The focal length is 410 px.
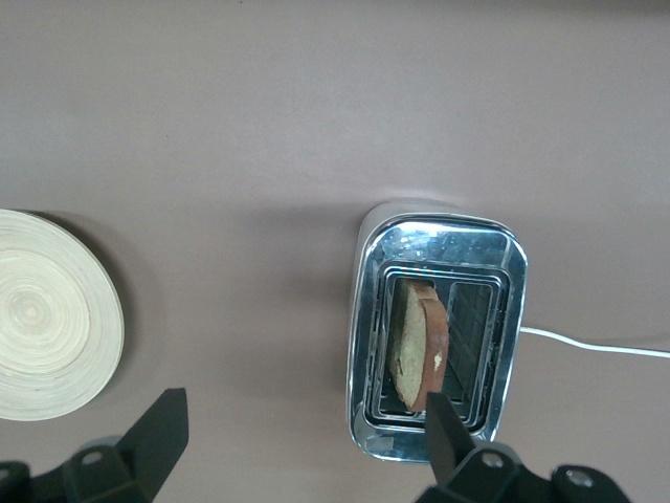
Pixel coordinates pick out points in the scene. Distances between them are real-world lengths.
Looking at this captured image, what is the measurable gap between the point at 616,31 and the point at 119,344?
0.751m

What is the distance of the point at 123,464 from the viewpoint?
0.360 ft

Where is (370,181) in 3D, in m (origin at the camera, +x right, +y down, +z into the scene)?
(0.042, -0.093, 0.531)

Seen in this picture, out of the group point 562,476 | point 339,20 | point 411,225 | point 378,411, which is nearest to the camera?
point 562,476

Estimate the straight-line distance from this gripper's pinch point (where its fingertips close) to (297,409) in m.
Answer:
0.467

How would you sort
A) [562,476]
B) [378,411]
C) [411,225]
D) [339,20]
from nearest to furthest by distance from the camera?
1. [562,476]
2. [411,225]
3. [378,411]
4. [339,20]

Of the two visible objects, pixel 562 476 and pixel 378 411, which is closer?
pixel 562 476

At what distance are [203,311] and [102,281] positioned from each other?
137 mm

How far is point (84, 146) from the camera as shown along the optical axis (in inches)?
21.10

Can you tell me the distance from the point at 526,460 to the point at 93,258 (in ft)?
2.215

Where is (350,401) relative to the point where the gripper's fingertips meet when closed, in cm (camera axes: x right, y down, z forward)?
(2.3, 8.7, 23.6)

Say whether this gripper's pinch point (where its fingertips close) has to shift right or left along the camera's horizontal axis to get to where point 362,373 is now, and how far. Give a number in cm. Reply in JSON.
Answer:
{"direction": "right", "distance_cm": 3.5}

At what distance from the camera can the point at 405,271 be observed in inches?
14.35

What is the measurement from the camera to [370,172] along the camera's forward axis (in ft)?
1.733

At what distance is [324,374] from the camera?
1.915 ft

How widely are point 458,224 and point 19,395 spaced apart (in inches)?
25.72

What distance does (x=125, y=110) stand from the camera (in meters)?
0.525

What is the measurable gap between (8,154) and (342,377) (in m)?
0.550

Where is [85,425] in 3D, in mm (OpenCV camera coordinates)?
(-387, 265, 615)

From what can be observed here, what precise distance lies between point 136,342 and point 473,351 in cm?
46.6

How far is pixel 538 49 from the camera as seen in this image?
49.4 centimetres

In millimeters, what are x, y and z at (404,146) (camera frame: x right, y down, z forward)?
(86, -137, 521)

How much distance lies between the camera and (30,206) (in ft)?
1.816

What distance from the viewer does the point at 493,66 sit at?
0.499 metres

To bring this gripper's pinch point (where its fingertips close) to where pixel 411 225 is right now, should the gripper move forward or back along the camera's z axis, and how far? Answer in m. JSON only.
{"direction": "forward", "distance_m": 0.195}

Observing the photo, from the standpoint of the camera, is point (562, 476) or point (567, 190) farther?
point (567, 190)
